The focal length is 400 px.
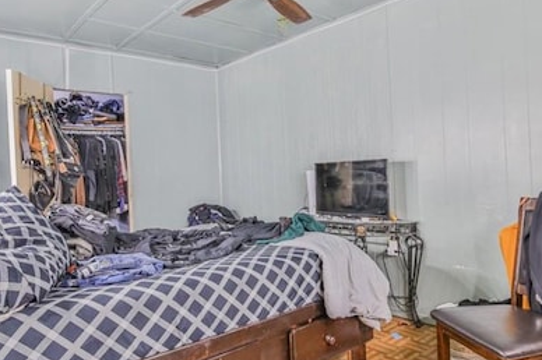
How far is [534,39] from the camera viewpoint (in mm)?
2499

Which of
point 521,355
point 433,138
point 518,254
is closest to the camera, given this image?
point 521,355

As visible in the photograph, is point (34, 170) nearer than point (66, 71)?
Yes

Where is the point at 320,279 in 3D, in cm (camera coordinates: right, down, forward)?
(27, 54, 216)

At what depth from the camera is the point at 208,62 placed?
507cm

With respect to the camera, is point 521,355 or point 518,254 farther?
point 518,254

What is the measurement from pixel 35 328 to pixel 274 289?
38.5 inches

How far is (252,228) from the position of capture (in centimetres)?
262

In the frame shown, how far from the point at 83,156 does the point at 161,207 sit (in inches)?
41.0

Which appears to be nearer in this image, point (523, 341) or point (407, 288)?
point (523, 341)

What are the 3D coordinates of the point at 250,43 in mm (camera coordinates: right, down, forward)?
(-207, -1471, 4381)

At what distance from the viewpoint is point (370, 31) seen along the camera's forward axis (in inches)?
136

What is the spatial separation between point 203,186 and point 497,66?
358cm

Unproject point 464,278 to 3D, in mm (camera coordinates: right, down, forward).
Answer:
(1429, 724, 2891)

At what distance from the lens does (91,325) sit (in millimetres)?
1480

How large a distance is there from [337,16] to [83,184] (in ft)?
9.63

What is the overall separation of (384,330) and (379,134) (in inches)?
62.8

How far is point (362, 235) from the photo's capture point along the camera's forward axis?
322 cm

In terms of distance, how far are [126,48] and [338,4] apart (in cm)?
239

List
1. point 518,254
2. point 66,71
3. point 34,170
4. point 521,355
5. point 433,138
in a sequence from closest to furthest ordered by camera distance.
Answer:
point 521,355 → point 518,254 → point 433,138 → point 34,170 → point 66,71

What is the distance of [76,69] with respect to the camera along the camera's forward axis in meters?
4.34

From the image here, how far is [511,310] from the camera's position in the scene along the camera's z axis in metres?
1.92

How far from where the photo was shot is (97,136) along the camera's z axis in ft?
14.3
